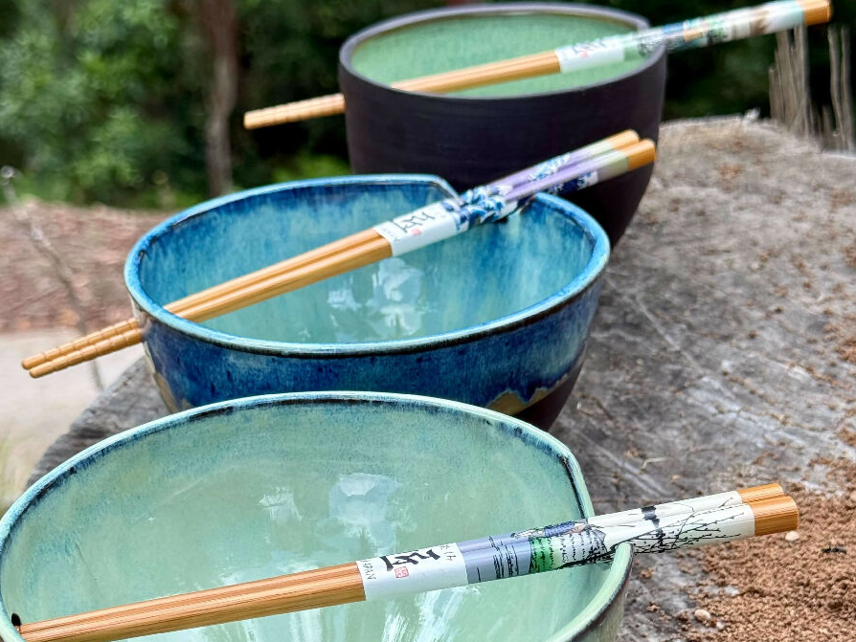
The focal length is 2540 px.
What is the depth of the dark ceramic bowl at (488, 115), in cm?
91.5
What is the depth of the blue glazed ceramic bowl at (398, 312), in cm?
85.5
